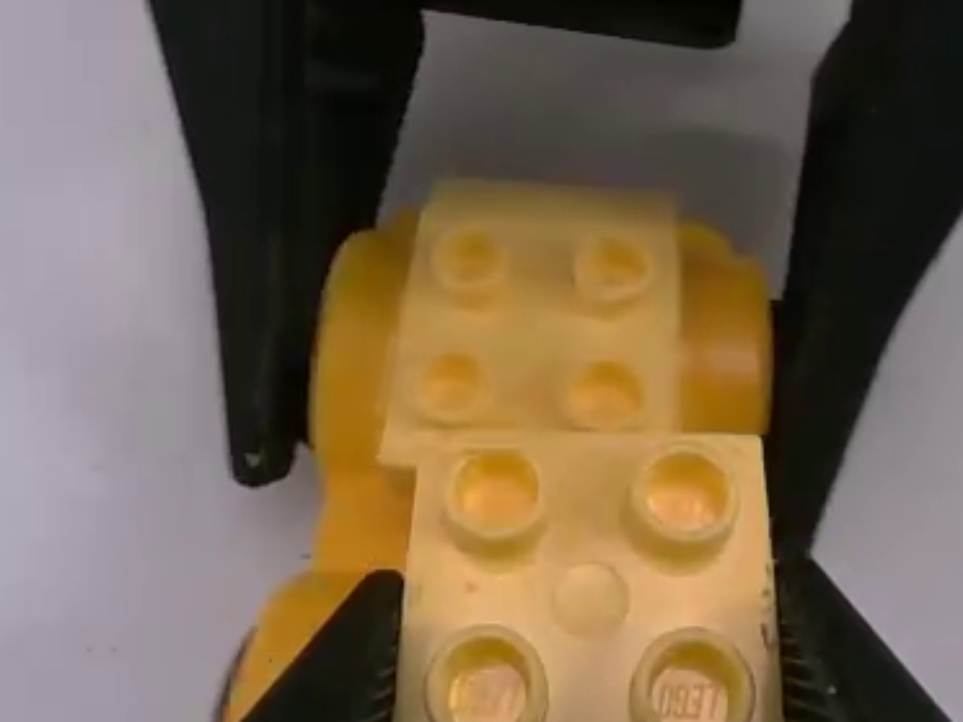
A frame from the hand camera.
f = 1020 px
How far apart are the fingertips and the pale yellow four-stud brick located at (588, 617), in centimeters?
0.8 centimeters
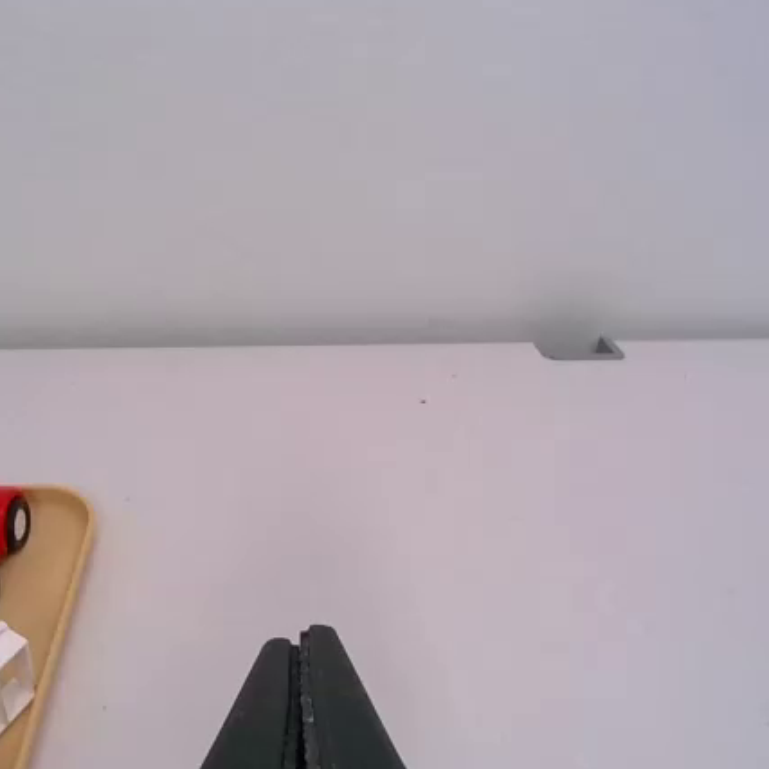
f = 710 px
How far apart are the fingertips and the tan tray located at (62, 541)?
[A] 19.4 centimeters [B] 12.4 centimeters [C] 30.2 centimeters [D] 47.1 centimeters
[C] 30.2 centimeters
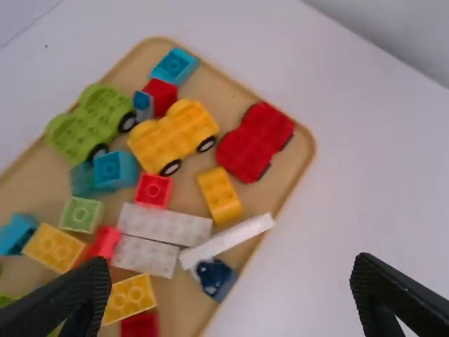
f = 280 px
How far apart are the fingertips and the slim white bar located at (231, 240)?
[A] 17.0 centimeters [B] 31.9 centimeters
[A] 17.0 centimeters
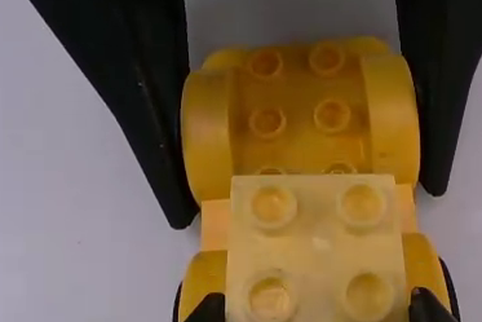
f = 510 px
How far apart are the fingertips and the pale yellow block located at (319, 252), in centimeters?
1.3 centimeters
